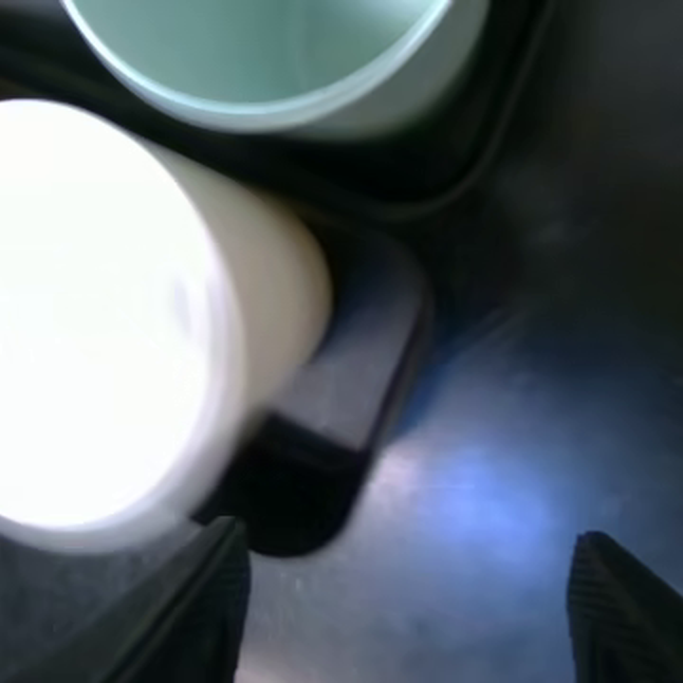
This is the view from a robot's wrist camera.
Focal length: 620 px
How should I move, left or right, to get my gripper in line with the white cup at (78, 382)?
left
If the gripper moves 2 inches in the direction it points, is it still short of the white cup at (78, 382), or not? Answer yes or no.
no
